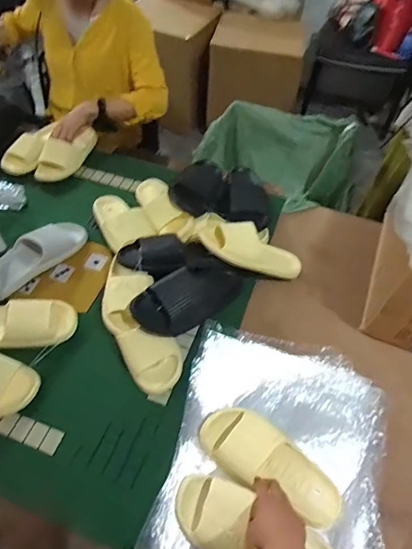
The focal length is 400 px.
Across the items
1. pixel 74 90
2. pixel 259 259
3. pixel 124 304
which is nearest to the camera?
pixel 124 304

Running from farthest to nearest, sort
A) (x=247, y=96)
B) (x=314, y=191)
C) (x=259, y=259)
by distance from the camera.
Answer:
(x=247, y=96), (x=314, y=191), (x=259, y=259)

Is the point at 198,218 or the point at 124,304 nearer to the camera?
the point at 124,304

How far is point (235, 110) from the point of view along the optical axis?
127.2cm

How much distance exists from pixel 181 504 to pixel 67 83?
114.3cm

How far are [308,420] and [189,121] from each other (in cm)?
177.2

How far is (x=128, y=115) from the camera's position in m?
1.114

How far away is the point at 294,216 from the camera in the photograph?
1.047 metres

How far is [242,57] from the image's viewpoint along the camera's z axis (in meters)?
1.801

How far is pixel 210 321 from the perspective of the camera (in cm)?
81.9

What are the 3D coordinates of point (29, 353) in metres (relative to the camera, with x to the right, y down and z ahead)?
(-0.343, 0.155, 0.776)

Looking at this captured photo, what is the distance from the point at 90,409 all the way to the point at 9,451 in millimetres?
151

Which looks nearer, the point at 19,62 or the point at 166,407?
the point at 166,407

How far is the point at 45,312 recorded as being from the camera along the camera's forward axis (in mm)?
789

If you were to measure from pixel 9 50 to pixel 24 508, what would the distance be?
52.17 inches

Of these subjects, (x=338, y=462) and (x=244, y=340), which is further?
(x=244, y=340)

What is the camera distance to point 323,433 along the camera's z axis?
70.9 centimetres

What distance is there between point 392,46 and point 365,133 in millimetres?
468

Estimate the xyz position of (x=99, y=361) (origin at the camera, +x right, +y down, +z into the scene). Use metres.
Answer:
(-0.208, 0.170, 0.775)

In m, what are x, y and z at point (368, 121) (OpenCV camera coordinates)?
(0.909, -0.857, 2.263)

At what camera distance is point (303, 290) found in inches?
35.40

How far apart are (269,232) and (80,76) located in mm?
715

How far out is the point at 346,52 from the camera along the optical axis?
198.8 cm
